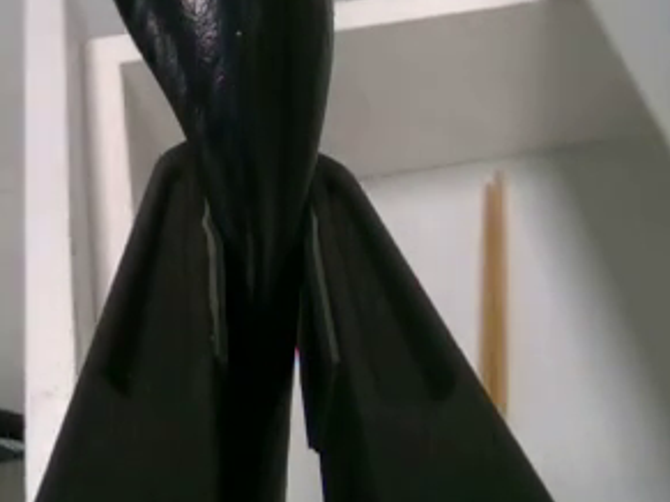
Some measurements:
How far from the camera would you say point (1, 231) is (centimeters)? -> about 90.2 cm
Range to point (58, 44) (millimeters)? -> about 307 mm
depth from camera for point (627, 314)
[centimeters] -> about 44.7 cm
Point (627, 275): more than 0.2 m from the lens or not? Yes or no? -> yes
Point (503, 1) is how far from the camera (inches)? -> about 14.0 in
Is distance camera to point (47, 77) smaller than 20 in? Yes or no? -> yes
